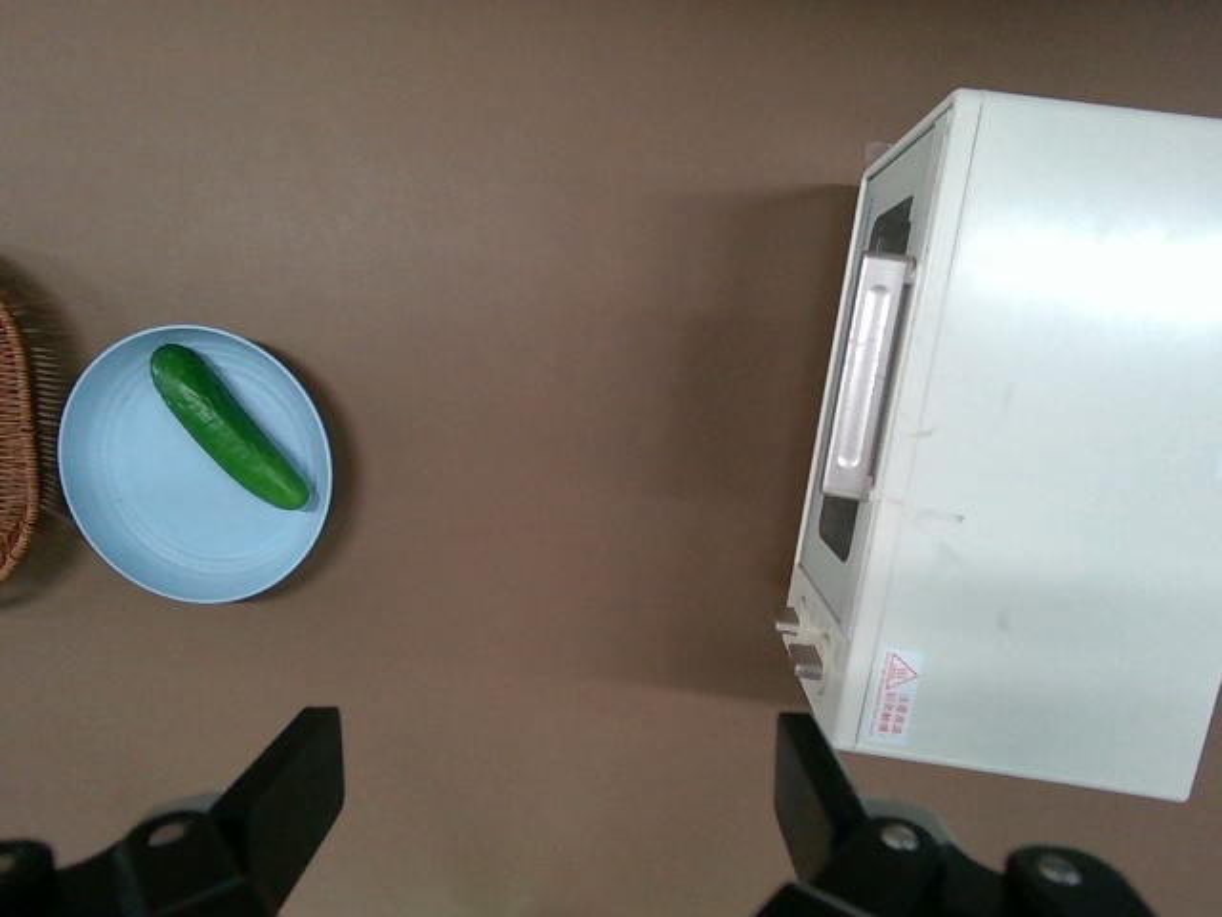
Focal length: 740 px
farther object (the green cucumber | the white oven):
the green cucumber
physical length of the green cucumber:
6.2 in
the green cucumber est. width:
1.7 in
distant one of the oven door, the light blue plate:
the light blue plate
